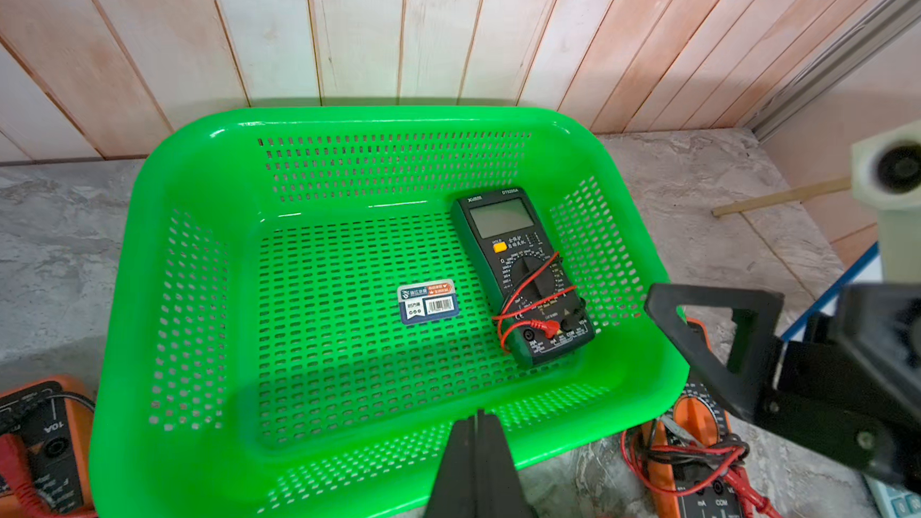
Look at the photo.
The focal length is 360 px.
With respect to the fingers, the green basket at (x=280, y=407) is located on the left.
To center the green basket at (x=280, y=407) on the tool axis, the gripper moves 0.149 meters to the left and 0.151 meters down.
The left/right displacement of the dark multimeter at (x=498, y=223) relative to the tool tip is 0.022 meters to the right.
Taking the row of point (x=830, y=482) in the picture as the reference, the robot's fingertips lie above it.
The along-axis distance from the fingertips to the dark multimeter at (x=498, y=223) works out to 0.261 meters.
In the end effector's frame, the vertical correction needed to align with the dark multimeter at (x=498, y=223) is 0.072 meters down.
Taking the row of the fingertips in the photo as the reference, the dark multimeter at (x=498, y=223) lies above it.
